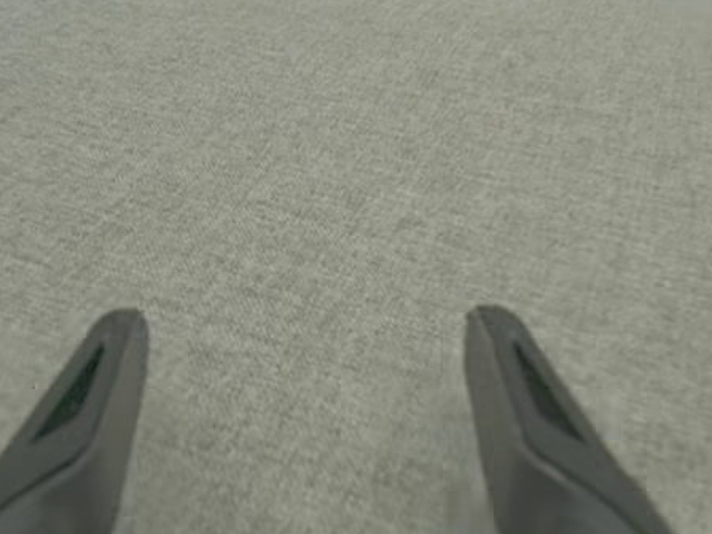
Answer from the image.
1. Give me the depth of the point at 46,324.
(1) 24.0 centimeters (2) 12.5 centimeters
2
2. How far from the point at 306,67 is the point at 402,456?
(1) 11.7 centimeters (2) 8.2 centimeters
1
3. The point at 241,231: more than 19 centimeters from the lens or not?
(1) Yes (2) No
2
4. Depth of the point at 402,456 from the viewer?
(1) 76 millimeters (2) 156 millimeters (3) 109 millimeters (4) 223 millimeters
3
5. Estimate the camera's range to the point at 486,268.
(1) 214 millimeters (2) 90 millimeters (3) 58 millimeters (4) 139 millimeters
4
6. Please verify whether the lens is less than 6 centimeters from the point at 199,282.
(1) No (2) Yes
1
